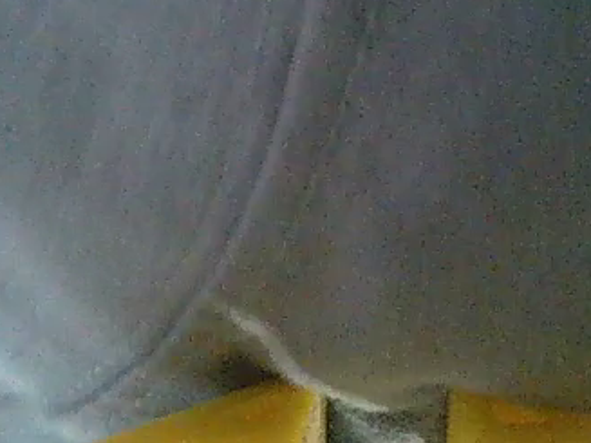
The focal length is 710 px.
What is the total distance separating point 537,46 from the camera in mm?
69

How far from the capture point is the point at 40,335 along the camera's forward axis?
0.343 ft

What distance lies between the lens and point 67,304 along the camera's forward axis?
9.8 cm

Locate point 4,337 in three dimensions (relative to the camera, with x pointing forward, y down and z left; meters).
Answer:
(0.109, 0.016, 0.041)

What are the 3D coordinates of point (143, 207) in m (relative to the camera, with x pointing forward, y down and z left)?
(0.088, -0.002, 0.018)

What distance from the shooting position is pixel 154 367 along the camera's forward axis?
0.096 metres

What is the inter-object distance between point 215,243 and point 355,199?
18 millimetres

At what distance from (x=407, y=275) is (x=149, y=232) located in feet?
0.104

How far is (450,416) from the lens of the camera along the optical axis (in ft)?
0.277

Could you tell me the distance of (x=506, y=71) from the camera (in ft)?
0.231

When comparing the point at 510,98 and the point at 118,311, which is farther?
the point at 118,311

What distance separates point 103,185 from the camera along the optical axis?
89 millimetres

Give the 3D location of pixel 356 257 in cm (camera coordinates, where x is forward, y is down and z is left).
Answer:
(8.1, 0.4, -0.7)

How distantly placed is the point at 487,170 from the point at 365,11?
2.1 centimetres

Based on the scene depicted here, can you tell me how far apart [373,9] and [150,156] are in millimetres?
32

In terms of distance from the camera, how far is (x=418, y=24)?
7.0 cm

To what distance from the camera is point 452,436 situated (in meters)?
0.082

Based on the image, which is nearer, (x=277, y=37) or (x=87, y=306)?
(x=277, y=37)

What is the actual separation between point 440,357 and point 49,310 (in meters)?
0.053

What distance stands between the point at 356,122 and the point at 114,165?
3.1cm
